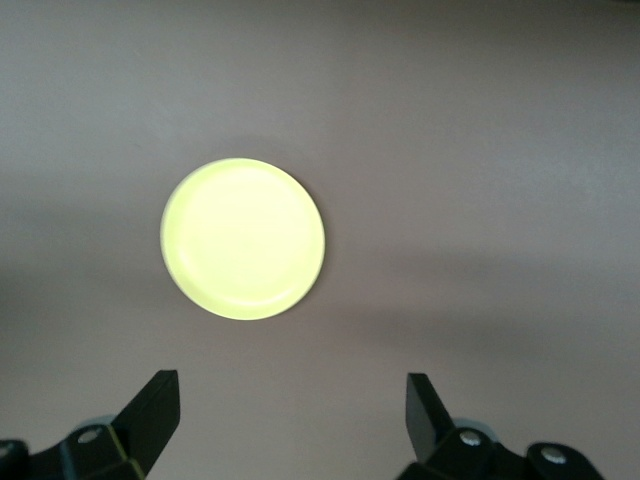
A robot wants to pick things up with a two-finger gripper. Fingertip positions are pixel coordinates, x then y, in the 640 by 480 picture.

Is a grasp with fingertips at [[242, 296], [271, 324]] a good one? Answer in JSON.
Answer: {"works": false, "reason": "slips"}

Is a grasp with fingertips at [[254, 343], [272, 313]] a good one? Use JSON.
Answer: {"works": false, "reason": "finger_hits_object"}

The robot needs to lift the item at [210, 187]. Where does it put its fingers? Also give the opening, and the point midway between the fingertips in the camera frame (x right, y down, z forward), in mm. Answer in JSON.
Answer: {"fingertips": [[151, 261], [205, 255]], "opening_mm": 67, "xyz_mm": [-173, 20, 462]}

